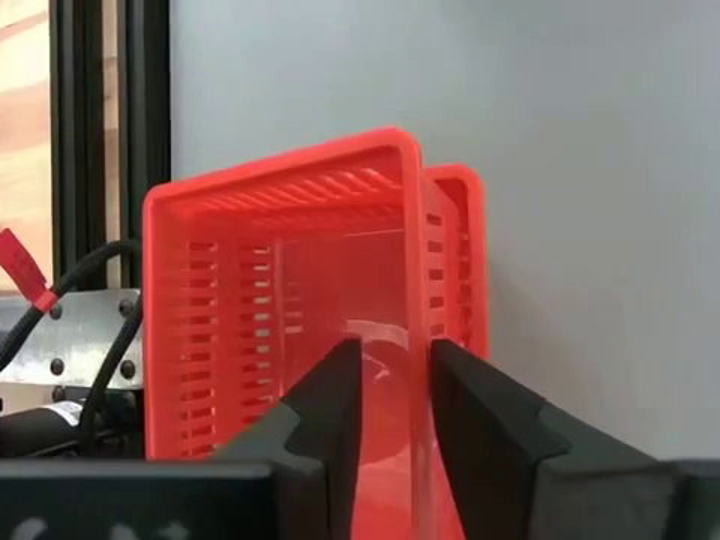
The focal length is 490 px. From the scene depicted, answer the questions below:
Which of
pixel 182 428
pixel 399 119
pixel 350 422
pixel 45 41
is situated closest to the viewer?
pixel 350 422

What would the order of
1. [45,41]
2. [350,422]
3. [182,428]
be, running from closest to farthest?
[350,422] < [182,428] < [45,41]

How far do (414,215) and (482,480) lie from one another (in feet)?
0.18

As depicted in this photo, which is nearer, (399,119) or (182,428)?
(182,428)

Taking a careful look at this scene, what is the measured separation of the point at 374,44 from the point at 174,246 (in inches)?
4.85

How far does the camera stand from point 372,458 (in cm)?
17.6

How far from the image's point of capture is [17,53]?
0.28 meters

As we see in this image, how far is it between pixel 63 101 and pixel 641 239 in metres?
0.29

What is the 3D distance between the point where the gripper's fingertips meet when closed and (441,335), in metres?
0.02

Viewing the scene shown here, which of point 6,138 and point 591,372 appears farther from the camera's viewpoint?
point 6,138

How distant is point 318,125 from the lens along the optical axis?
8.70 inches

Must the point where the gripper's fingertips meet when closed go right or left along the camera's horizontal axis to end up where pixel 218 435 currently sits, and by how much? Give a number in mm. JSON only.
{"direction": "left", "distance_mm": 59}

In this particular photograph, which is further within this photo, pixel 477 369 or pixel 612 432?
pixel 612 432

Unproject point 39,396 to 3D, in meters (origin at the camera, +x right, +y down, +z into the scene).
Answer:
(-0.172, 0.068, 0.255)

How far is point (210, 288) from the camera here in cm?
17.4

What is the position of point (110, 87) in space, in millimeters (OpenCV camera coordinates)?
(-134, -98, 257)

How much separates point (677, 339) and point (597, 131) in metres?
0.08

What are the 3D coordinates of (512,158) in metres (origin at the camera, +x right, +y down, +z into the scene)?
(0.059, -0.043, 0.190)

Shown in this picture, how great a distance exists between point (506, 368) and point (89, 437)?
0.18 metres

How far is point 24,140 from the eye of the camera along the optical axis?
0.28 m

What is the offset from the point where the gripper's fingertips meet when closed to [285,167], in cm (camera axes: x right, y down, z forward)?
(-2.8, -4.7, 1.8)

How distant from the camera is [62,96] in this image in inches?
10.28

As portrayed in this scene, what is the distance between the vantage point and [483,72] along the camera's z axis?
0.638 ft

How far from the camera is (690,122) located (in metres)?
0.17

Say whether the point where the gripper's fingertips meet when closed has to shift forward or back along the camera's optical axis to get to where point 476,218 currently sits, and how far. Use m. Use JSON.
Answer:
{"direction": "forward", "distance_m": 0.036}

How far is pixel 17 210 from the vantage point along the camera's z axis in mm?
282

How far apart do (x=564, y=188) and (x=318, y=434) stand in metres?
0.15
